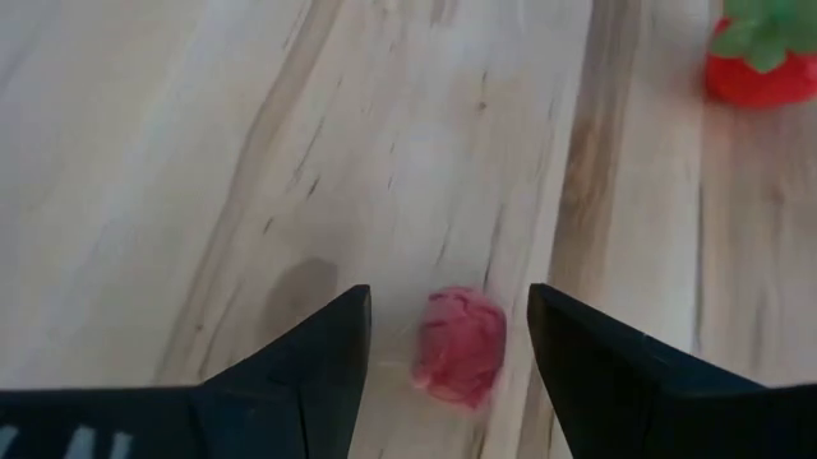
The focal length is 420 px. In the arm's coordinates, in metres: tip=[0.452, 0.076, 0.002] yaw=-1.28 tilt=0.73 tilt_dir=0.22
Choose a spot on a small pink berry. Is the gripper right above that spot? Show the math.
Small pink berry: at (461, 344)
Spot straight below the gripper: (455, 302)
Error right in the picture ≈ -0.001 m
Error up in the picture ≈ -0.012 m
Picture right, in the arm's axes = (cos(yaw), sin(yaw)) = (cos(-1.28), sin(-1.28)) = (0.287, -0.958)
Picture up, in the arm's axes = (-sin(yaw), cos(yaw)) = (0.958, 0.287)
Move = error right · picture right + error up · picture up = -0.001 · (0.287, -0.958) + (-0.012) · (0.958, 0.287) = (-0.012, -0.002) m
New position = tip + move = (0.452, 0.076) + (-0.012, -0.002) = (0.440, 0.074) m
Length of the move = √((-0.012)² + (-0.002)²) = 0.012 m
Lined up (within 0.02 m)? 0.012 < 0.02, so yes
